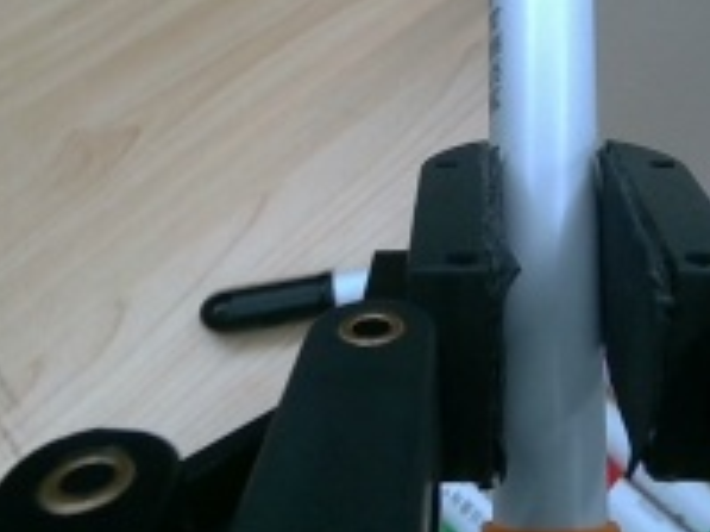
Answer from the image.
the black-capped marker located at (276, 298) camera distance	27.6 cm
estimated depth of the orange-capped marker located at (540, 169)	9.8 cm
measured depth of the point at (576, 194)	9.8 cm
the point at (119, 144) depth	33.3 cm
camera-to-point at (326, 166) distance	31.4 cm
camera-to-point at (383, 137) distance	31.6 cm
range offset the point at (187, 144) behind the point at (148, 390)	4.4 cm
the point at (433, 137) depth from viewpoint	31.3 cm
